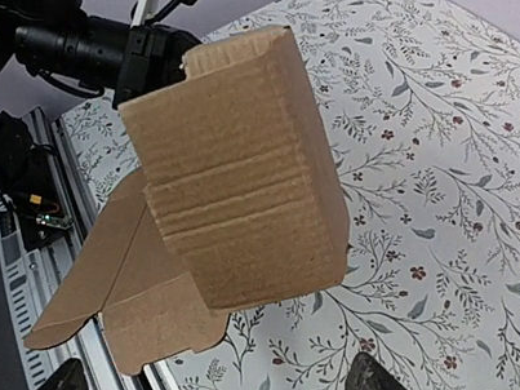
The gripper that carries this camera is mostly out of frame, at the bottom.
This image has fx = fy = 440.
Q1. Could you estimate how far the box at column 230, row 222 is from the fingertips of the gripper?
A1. 6.1 centimetres

